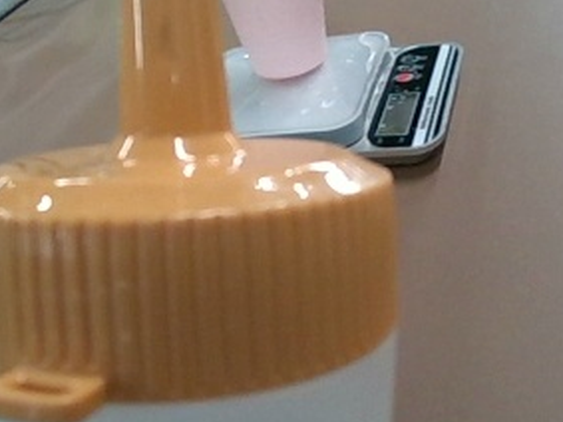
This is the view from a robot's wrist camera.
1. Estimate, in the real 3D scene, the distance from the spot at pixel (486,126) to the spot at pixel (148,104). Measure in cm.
It's about 45.6 cm.
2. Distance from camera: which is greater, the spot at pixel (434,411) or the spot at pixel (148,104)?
The more distant is the spot at pixel (434,411).
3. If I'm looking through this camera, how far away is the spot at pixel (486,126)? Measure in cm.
It's roughly 51.8 cm from the lens.
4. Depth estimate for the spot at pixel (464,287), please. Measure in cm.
It's about 40.3 cm away.
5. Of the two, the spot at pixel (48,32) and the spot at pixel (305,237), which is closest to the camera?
Looks like the spot at pixel (305,237).
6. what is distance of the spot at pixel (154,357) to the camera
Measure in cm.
That's 7.9 cm.
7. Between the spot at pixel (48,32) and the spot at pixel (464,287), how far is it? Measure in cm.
I get 68.2 cm.
